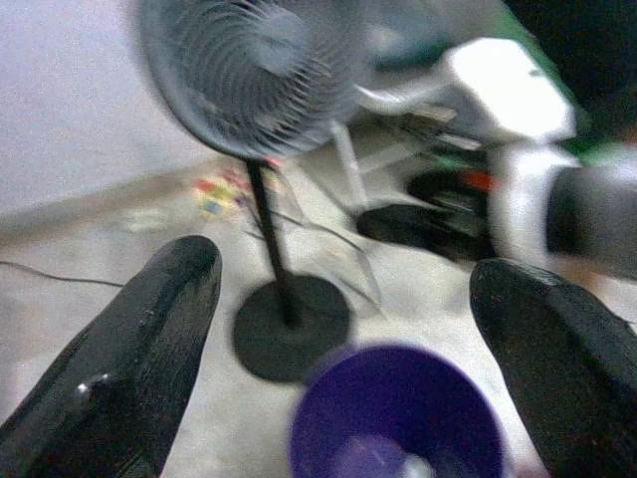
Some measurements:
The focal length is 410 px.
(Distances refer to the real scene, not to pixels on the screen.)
<question>Any idea how far the spot at <143, 374> is from the spot at <481, 226>?</question>
<answer>0.179m</answer>
<question>Is the camera closer to the spot at <143, 374> than to the spot at <481, 226>? Reply YES or NO.</question>
<answer>YES</answer>
<question>What's nearer the camera in this picture, the spot at <188, 111> or the spot at <614, 349>?</question>
<answer>The spot at <614, 349></answer>
<question>Could you estimate how far the spot at <507, 226> is from the camera?</question>
<answer>0.187m</answer>
<question>Find the distance between the spot at <540, 191> and the camera.</question>
<answer>0.181m</answer>
<question>In this picture, how far from the camera is the spot at <485, 223>?</question>
<answer>0.199m</answer>
